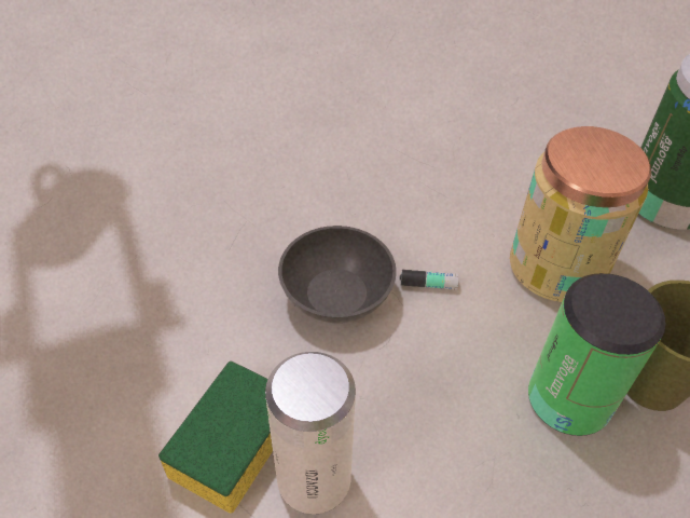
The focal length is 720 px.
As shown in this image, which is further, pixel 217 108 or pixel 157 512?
pixel 217 108

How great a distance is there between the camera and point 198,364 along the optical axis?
1.916 ft

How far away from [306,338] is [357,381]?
0.059 metres

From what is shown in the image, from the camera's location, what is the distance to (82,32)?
0.887 meters

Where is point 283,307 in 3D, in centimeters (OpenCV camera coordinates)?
(-5.4, 4.2, 62.2)

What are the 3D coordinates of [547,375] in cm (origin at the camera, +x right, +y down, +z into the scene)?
(14.7, 8.4, 52.1)

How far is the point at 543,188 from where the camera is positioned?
55.9cm

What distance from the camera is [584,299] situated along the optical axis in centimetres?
47.9

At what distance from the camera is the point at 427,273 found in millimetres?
631

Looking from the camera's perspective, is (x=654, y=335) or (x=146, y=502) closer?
(x=654, y=335)

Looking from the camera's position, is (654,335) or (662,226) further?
(662,226)

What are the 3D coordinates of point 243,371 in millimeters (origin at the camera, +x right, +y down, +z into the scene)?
(-76, 84, 538)

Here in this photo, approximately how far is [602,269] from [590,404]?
134 mm

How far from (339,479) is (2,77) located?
0.634 metres

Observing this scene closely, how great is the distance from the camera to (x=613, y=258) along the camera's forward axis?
1.947 ft

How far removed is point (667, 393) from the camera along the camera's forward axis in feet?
1.757

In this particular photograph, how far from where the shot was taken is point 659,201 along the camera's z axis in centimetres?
66.8

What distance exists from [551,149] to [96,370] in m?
0.401

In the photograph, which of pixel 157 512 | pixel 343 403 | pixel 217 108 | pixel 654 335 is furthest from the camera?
pixel 217 108

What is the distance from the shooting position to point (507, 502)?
51.4 cm

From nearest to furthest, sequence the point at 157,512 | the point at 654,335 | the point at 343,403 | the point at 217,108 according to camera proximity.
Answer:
1. the point at 343,403
2. the point at 654,335
3. the point at 157,512
4. the point at 217,108

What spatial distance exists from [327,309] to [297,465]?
193mm

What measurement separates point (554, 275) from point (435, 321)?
10.7 centimetres
